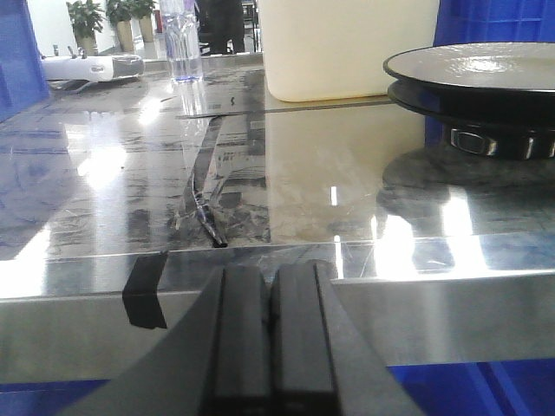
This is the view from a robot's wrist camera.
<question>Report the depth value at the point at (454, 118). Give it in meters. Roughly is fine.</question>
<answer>0.33 m or so.</answer>
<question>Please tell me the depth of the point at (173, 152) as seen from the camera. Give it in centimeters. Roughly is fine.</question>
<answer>Close to 44 cm.</answer>
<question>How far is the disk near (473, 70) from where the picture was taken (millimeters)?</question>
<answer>Close to 435 mm.</answer>
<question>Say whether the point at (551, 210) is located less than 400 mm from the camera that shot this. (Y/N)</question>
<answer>Y.</answer>
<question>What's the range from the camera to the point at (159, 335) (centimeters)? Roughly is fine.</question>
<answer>Close to 22 cm.</answer>
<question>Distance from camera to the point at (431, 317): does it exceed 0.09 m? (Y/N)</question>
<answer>Y.</answer>
